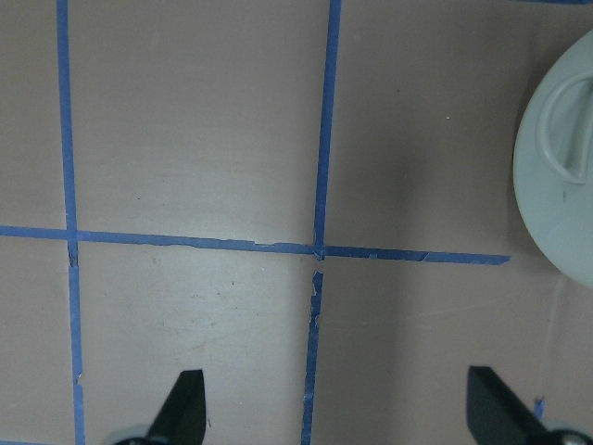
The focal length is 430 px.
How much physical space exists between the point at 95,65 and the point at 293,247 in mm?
241

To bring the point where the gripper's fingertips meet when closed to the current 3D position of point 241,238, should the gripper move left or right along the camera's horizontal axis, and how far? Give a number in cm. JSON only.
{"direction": "left", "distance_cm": 6.8}

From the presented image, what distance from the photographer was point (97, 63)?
0.378m

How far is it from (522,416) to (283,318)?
0.323 meters

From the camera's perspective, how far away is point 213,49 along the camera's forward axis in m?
0.375

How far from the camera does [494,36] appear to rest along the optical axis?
37.1 centimetres

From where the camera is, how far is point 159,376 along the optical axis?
1.434 feet

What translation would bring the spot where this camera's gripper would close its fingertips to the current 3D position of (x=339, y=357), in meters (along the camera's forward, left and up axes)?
(0.271, -0.027, -0.078)

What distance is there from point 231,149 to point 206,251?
100 mm

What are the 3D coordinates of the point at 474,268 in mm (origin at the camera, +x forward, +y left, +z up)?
(412, -168, -45)

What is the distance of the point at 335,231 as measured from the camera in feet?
1.333

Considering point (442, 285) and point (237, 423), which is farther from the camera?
point (237, 423)

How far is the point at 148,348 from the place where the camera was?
1.413 ft

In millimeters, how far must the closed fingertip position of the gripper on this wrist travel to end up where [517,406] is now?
65

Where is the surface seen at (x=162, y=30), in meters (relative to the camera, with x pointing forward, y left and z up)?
(0.372, 0.120, 0.167)

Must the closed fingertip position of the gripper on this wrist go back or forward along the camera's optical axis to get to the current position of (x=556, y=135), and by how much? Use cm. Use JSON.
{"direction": "forward", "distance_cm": 14.0}

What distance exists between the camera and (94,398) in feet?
1.451

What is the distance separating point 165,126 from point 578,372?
47.2cm

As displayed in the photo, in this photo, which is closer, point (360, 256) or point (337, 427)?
point (360, 256)

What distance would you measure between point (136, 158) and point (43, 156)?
0.087 metres

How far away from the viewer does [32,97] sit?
38.4cm

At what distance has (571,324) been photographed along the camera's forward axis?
42.2 cm

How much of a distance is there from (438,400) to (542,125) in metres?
0.290

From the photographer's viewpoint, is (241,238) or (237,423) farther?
(237,423)

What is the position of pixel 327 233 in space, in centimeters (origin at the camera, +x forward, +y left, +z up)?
(40.7, -2.6, -1.1)
